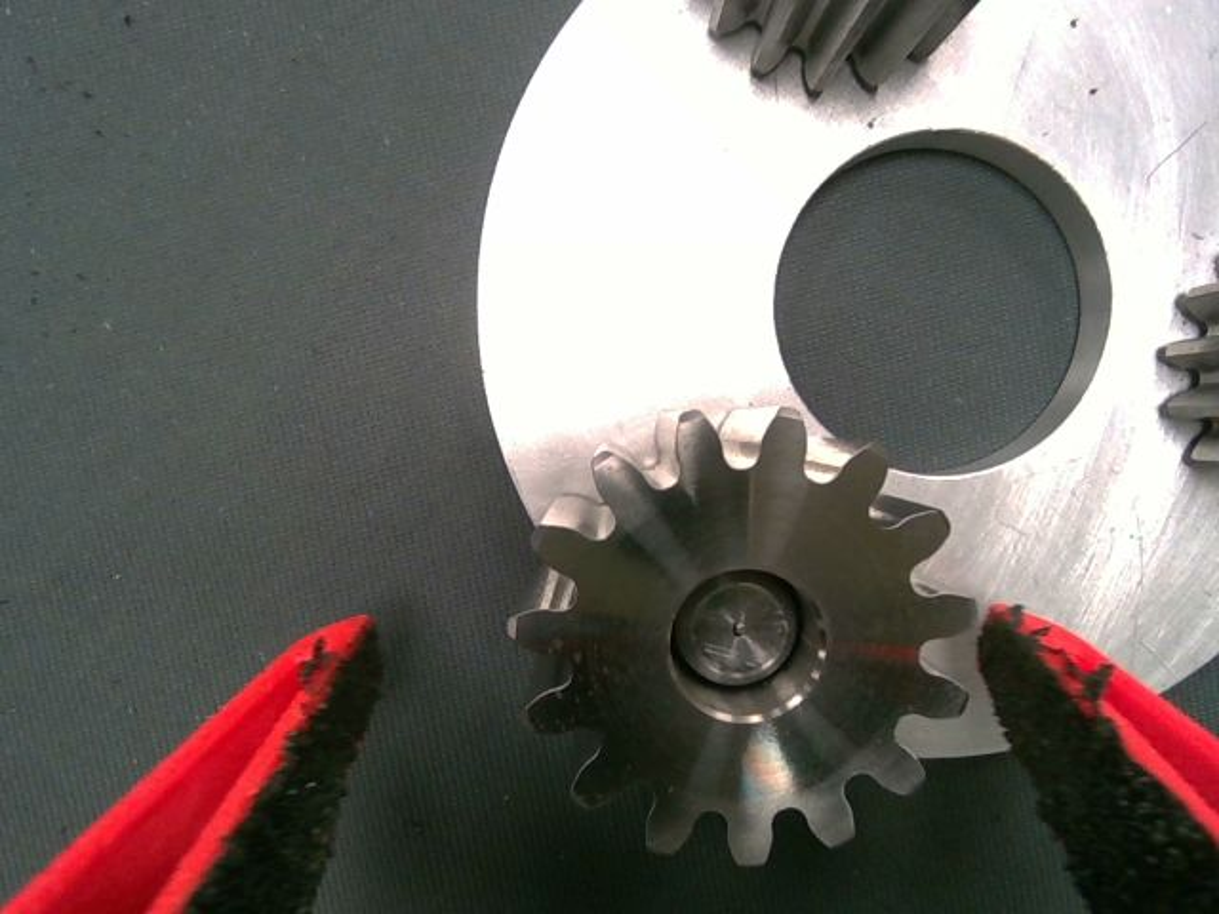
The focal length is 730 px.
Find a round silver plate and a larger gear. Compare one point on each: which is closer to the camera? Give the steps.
Round silver plate: at (658, 172), depth ≈ 10.6 cm
Larger gear: at (743, 629), depth ≈ 8.3 cm
Comparison: 8.3 < 10.6
Closer to the camera: larger gear
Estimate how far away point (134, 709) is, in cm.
11.4
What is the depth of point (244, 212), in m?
0.11
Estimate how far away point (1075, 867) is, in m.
0.08
